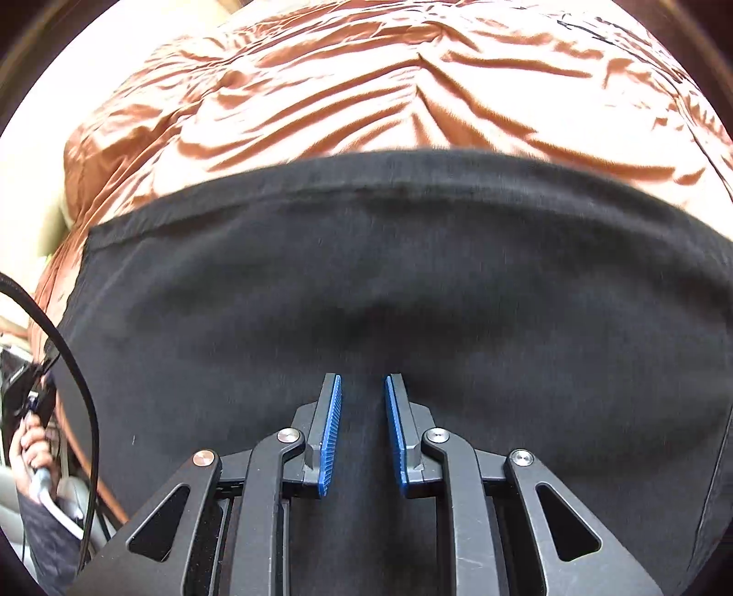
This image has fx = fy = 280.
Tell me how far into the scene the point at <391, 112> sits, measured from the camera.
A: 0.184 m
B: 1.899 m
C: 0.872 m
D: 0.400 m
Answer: A
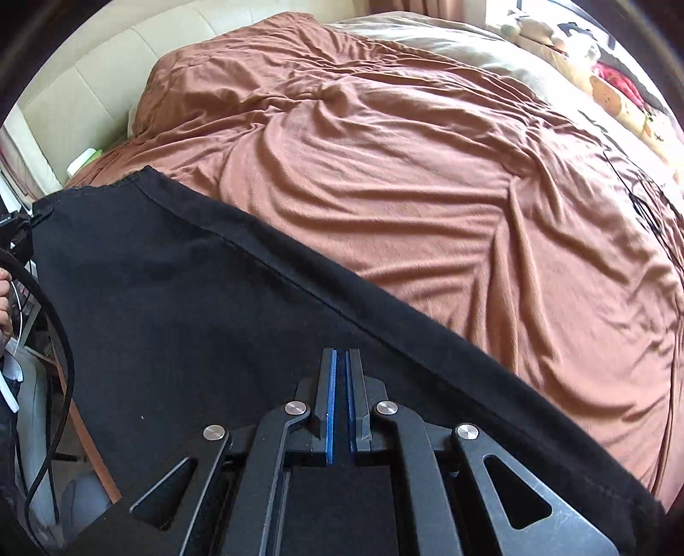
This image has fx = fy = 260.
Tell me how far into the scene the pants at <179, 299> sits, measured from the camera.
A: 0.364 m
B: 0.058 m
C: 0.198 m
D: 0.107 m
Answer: C
